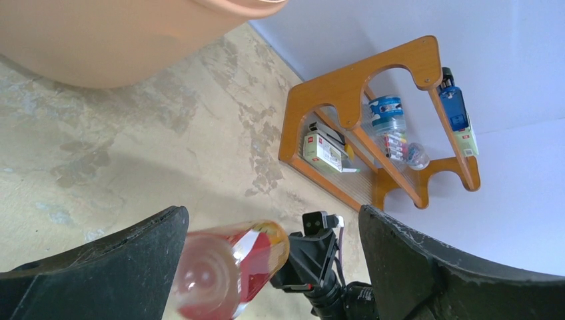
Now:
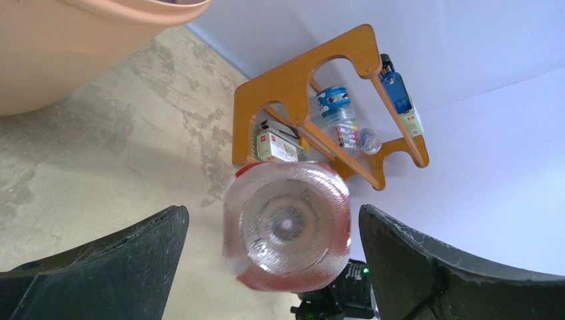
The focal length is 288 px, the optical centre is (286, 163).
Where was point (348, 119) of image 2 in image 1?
[398, 129]
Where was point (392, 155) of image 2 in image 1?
[439, 174]
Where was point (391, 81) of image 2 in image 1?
[449, 96]
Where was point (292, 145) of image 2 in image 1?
[338, 150]
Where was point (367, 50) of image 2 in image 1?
[428, 61]
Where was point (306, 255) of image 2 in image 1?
moved
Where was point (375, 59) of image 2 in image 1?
[436, 71]
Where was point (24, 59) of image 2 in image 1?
[129, 39]
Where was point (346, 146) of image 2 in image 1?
[393, 157]
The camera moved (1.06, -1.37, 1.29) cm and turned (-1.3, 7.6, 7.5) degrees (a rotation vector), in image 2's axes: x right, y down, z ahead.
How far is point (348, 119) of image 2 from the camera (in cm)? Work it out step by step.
Match in image 1: (398, 129)
Lens distortion: small
With the camera's turn undone = (398, 129) rotated by (1.3, -7.6, -7.5) degrees = (351, 112)
Disparity in y = 112 - 119 = -7 px, too small to triangulate
Estimated depth ≈ 58.3 cm
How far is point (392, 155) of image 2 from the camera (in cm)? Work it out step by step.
Match in image 1: (439, 174)
Lens distortion: small
With the camera's turn undone = (439, 174) rotated by (1.3, -7.6, -7.5) degrees = (393, 151)
Disparity in y = 151 - 155 = -4 px, too small to triangulate
Estimated depth ≈ 92.6 cm
